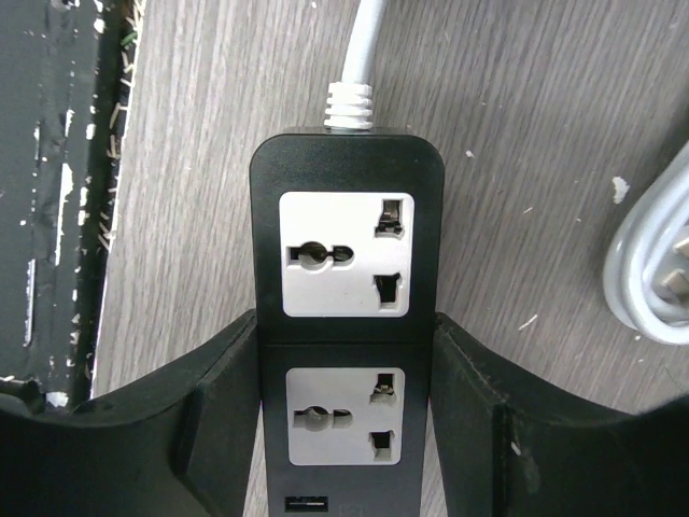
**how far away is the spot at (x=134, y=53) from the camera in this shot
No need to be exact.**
~17 centimetres

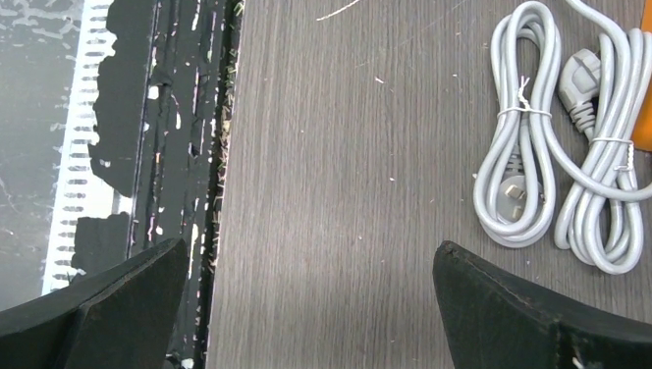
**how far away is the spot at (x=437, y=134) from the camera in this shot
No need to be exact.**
~32 centimetres

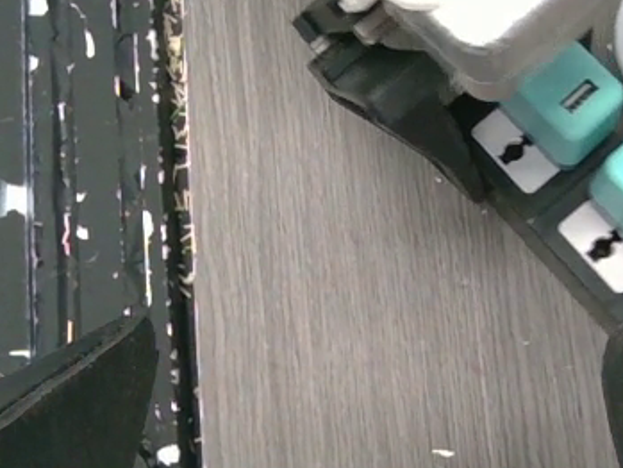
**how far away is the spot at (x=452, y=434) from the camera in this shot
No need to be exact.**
~30 centimetres

